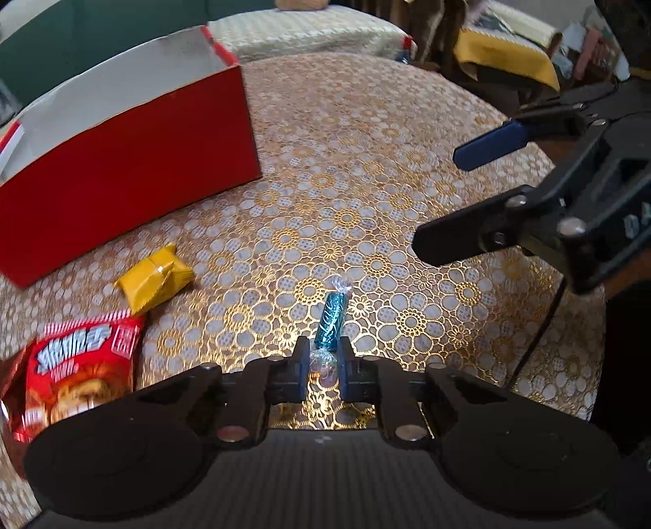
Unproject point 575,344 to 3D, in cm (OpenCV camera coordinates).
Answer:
(19.1, 5.5, 16.4)

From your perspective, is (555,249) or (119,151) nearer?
(555,249)

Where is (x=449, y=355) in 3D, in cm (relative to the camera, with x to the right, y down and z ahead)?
(7.7, 5.1, 16.9)

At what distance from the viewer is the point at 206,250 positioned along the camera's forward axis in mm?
211

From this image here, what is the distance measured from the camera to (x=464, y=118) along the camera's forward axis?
315mm

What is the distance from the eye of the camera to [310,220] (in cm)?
22.4

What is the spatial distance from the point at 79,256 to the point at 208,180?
5.56 inches

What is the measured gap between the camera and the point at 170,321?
181 mm

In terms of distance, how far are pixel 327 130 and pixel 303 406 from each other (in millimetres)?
257

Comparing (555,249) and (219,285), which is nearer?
(555,249)

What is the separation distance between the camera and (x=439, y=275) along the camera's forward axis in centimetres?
19.8

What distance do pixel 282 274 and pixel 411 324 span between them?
8.9cm

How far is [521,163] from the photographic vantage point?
27.1 centimetres

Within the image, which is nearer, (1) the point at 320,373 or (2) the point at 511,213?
(2) the point at 511,213

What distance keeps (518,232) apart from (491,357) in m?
0.117

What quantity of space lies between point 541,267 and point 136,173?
31.8cm

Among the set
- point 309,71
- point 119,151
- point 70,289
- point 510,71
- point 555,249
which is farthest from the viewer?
point 510,71

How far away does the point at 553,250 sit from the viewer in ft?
0.211

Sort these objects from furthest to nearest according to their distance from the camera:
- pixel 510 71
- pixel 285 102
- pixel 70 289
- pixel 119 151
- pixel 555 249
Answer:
pixel 510 71, pixel 285 102, pixel 70 289, pixel 119 151, pixel 555 249

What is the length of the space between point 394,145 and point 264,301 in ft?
0.651

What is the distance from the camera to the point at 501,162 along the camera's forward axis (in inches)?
10.63

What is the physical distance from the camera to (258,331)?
7.04 inches

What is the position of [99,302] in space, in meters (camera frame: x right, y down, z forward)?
(-0.170, 0.025, 0.188)
